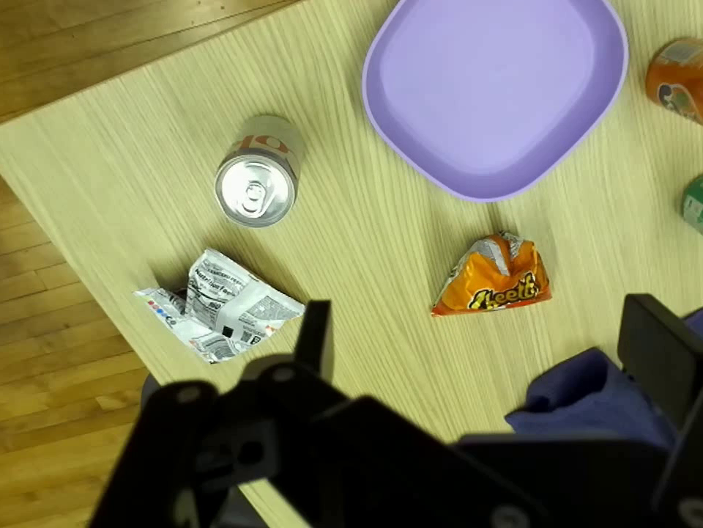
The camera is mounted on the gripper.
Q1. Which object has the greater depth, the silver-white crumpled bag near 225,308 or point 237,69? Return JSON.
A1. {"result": "silver-white crumpled bag near 225,308"}

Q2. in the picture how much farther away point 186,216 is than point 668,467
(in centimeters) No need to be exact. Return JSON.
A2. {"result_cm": 41}

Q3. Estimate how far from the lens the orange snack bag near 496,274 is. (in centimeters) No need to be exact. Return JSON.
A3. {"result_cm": 45}

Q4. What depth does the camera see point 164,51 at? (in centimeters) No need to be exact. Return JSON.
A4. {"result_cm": 110}

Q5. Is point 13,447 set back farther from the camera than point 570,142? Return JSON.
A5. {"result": true}

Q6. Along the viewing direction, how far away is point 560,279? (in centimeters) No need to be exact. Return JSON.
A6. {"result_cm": 52}

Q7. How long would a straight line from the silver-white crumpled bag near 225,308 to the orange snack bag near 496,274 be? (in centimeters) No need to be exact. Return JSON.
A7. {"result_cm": 25}

